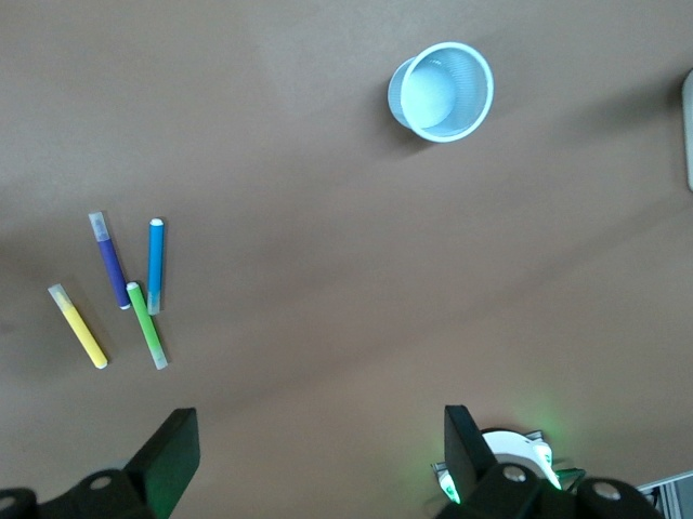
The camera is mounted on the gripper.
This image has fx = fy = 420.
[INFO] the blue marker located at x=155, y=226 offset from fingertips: 0.23 m to the left, 0.06 m up and 0.37 m forward
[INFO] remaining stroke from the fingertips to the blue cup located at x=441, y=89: 0.35 m
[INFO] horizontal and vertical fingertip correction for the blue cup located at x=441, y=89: 0.12 m to the right and 0.22 m up
